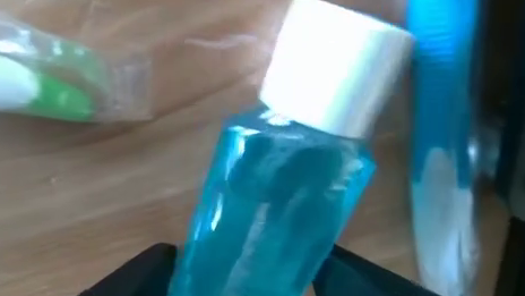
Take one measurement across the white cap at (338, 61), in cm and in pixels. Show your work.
Actual span: about 2.2 cm
Endpoints: (316, 128), (355, 12)
Apparent span = sqrt((355 - 316)^2 + (128 - 12)^2) = 122 px
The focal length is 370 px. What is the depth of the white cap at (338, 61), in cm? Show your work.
Depth = focal length * actual span / apparent span = 370 * 2.2 / 122 = 6.7 cm
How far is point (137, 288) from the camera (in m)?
0.07
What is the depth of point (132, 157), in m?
0.10
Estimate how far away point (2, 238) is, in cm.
10.4
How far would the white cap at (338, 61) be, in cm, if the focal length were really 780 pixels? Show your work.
Depth = focal length * actual span / apparent span = 780 * 2.2 / 122 = 14.1 cm
